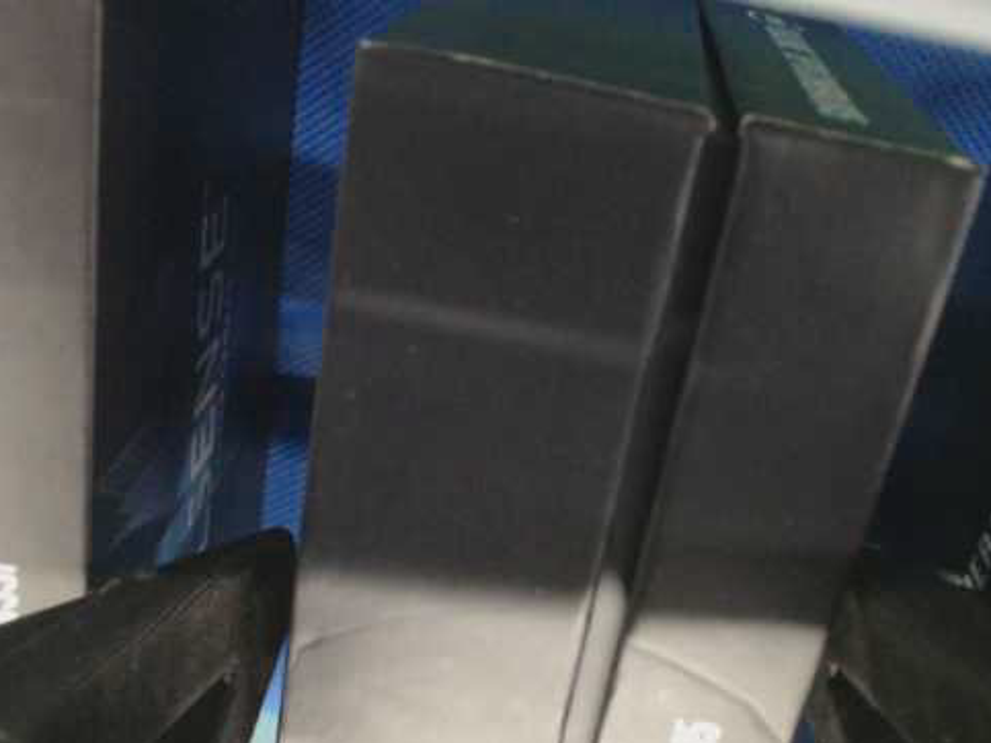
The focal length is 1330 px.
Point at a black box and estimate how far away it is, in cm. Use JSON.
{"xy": [536, 173], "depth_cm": 11.4}
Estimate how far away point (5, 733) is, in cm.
9.2
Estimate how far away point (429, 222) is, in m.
0.117
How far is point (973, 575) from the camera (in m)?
0.166
